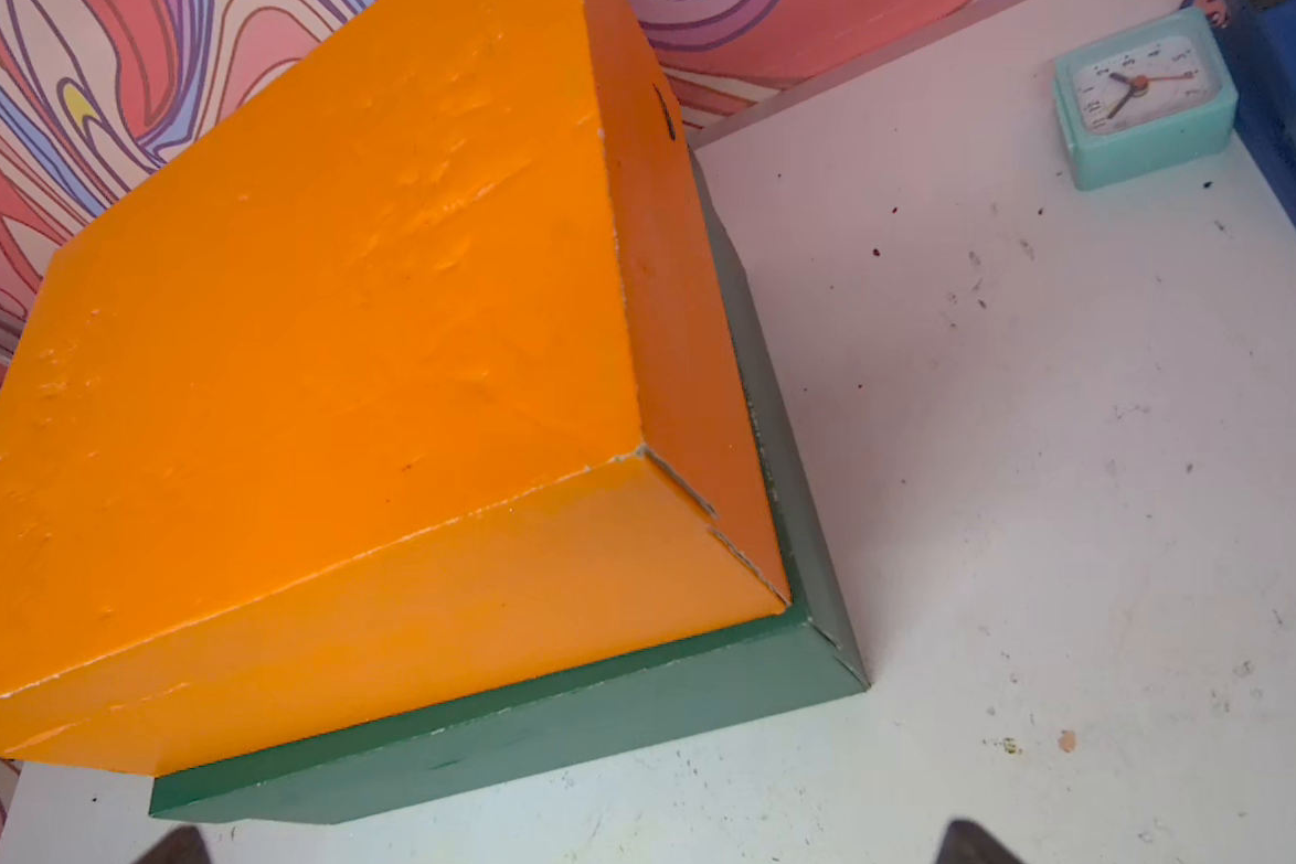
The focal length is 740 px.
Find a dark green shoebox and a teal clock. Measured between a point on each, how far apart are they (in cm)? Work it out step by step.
Dark green shoebox: pixel (750, 671), depth ≈ 28.2 cm
Teal clock: pixel (1147, 96), depth ≈ 35.7 cm
Offset across the image ≈ 31.6 cm
Depth offset = 35.7 - 28.2 = 7.5 cm
Total distance = sqrt(offset across the image^2 + depth offset^2) = sqrt(31.6^2 + 7.5^2) = 32.5 cm
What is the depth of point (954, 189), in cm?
41.9
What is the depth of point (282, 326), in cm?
25.7
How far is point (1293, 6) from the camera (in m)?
0.319
